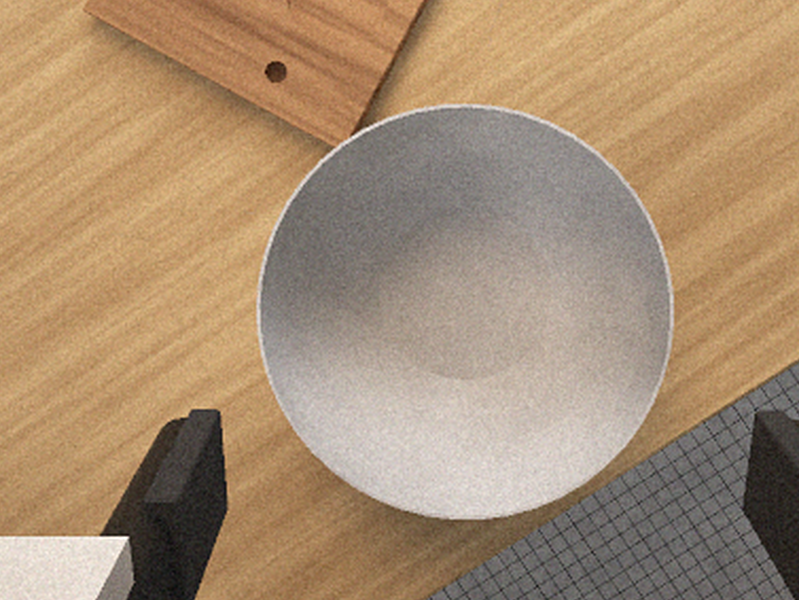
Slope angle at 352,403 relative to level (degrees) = 56 degrees
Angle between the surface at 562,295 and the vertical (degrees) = 52 degrees
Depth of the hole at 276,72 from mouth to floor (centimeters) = 0.6 centimetres
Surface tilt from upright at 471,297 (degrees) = 90 degrees
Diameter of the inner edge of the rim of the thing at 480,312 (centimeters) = 11.9 centimetres
